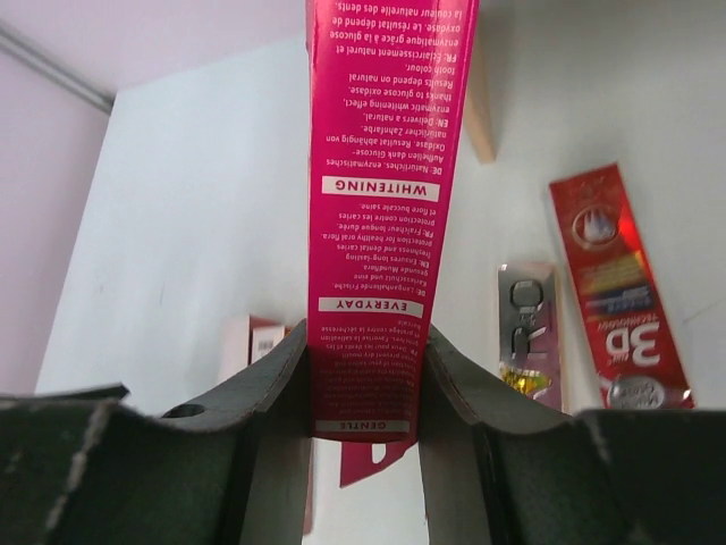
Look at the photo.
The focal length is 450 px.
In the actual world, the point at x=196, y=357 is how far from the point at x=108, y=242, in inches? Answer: 11.5 in
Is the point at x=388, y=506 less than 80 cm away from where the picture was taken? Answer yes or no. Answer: yes
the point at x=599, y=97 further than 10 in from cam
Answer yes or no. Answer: yes
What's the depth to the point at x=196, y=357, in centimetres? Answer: 55.3 cm
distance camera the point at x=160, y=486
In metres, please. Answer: 0.044 m
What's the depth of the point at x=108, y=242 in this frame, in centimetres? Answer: 70.1 cm
